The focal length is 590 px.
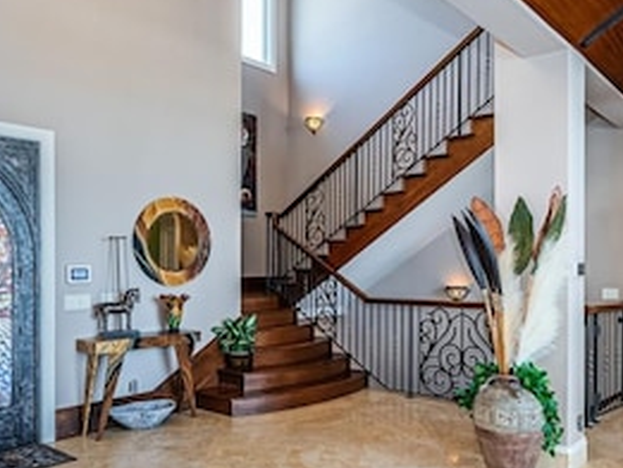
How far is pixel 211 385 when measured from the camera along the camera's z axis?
5.87 meters

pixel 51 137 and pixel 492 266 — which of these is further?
pixel 51 137

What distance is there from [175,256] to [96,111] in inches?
56.8

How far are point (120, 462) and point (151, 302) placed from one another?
1.66 metres

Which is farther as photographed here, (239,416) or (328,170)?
(328,170)

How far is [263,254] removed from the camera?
877cm

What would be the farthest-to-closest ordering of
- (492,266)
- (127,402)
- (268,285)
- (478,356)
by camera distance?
(268,285) > (478,356) > (127,402) > (492,266)

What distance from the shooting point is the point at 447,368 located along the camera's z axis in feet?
22.1

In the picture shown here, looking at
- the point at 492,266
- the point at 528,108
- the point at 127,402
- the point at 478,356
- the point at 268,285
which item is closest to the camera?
the point at 492,266

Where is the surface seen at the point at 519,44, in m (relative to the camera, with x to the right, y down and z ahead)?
(1.47, -1.30, 4.07)

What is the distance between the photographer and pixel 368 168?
8.34 meters

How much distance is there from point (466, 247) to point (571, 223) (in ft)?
3.15

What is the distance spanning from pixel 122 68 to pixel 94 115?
1.76 feet

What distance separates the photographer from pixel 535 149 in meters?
4.20

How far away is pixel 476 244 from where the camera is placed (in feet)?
11.7

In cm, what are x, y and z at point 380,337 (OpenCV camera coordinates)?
(93, 136, 740)

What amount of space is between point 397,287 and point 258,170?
271cm

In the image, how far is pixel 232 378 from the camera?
5.73 metres

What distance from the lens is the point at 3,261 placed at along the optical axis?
4602mm

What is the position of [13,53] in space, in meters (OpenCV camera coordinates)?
(-2.22, -1.33, 4.77)

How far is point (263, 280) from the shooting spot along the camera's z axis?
7975mm

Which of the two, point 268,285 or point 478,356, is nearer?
point 478,356

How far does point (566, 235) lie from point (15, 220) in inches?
161
